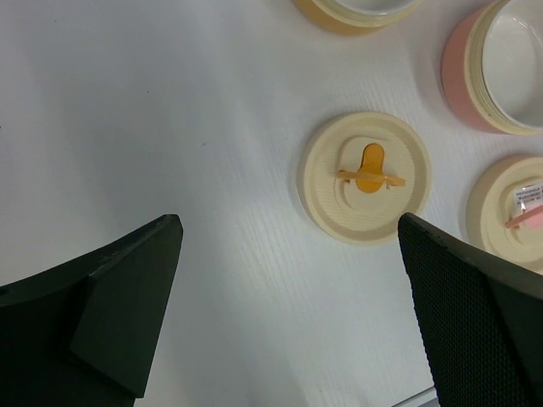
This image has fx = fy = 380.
Prompt: Could you work out how far sideways the hand must move to line up with the yellow lid at 366,172? Measure in cm. A rough figure will do.
Response: Right: 7 centimeters.

Prompt: Would you say the pink bowl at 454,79 is left or right of the gripper?
Response: Right.

Prompt: Approach-axis distance from fingertips to the yellow lid at 366,172, please. Measure in cm. A rough figure will do.
Response: ~12 centimeters.

Prompt: Could you estimate how far the pink bowl is from the camera? Measure in cm. A rough figure will do.
Response: ~32 centimeters.

